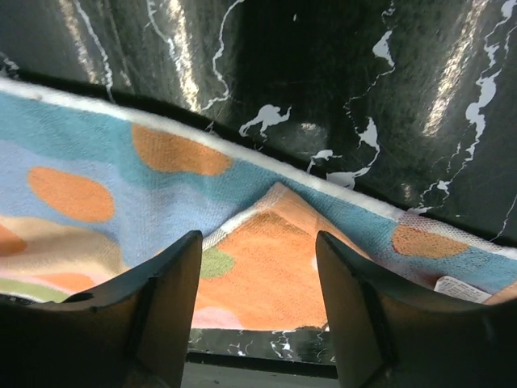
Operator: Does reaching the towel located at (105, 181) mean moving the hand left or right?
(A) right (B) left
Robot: B
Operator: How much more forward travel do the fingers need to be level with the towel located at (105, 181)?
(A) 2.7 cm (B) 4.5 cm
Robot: A
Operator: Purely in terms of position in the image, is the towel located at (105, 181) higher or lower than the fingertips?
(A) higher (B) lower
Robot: A
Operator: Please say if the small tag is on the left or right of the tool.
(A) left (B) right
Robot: B
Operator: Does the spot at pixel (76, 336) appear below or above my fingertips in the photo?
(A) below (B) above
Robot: A
